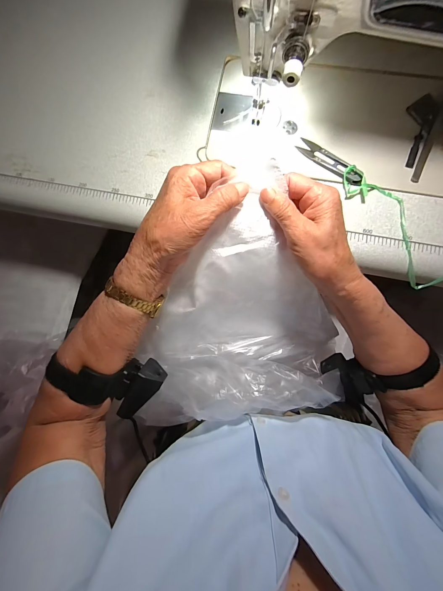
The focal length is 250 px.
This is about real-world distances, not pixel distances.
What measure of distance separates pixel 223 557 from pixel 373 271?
1.118 feet

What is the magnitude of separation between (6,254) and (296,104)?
0.703 meters

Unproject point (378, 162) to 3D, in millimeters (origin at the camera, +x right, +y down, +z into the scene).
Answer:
(215, -181, 339)

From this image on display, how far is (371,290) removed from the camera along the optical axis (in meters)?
0.242

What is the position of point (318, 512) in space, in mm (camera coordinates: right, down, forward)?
(75, 168, 192)

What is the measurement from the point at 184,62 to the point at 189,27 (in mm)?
63

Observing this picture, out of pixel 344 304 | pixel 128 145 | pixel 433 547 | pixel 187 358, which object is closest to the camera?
pixel 433 547

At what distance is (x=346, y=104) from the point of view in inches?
13.80

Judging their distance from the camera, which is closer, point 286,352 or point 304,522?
point 304,522

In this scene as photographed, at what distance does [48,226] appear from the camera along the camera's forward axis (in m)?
0.590

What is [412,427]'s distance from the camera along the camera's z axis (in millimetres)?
274

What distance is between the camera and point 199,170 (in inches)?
8.61

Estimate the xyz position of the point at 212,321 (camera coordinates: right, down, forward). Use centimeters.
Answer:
(-1.1, 3.2, 30.5)

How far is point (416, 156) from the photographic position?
0.328m

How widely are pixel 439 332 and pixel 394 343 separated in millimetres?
430

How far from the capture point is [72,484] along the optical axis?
0.196 m

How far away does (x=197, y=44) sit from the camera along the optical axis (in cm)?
37.5

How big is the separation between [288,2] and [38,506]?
435 mm

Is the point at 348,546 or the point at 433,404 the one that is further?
the point at 433,404

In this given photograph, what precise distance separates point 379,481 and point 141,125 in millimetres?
503

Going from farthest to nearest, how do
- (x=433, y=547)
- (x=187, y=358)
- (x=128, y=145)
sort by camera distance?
(x=128, y=145) → (x=187, y=358) → (x=433, y=547)

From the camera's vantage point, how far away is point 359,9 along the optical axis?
19.7cm

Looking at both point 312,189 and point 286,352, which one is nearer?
point 312,189
